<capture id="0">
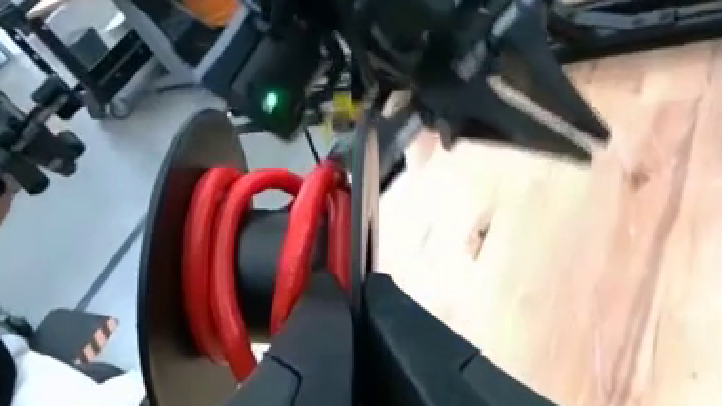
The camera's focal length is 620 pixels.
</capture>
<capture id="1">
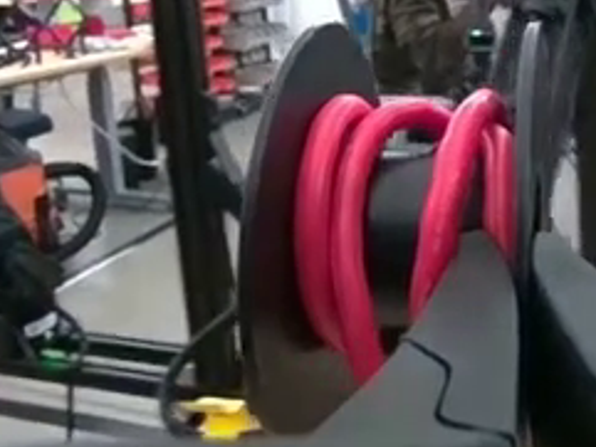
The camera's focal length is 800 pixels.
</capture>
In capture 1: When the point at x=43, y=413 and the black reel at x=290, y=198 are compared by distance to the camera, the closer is the black reel at x=290, y=198.
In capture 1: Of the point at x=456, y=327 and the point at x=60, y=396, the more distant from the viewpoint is the point at x=60, y=396.
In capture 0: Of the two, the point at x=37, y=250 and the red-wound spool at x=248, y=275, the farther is the point at x=37, y=250.
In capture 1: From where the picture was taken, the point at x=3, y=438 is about 2.26 m away.
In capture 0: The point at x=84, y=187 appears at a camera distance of 3.09 m.
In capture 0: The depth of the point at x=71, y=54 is 3.34 m.
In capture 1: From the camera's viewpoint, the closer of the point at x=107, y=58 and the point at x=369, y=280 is the point at x=369, y=280.
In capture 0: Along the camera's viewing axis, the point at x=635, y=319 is 0.41 m out.
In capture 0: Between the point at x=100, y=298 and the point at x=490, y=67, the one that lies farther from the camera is the point at x=100, y=298.
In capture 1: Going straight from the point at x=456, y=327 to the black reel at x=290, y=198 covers 0.05 m.
